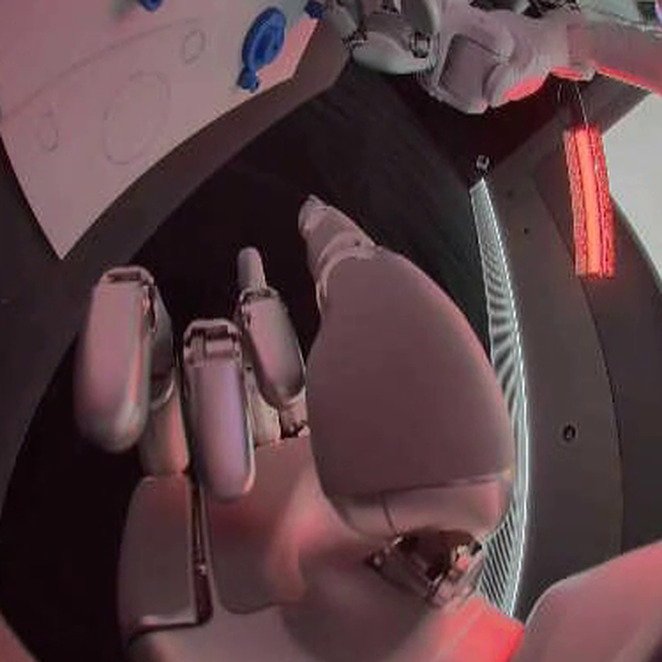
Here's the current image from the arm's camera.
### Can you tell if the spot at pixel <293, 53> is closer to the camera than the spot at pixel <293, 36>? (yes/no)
no

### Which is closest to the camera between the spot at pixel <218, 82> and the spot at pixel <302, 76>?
the spot at pixel <218, 82>

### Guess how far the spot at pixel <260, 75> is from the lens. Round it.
0.22 meters

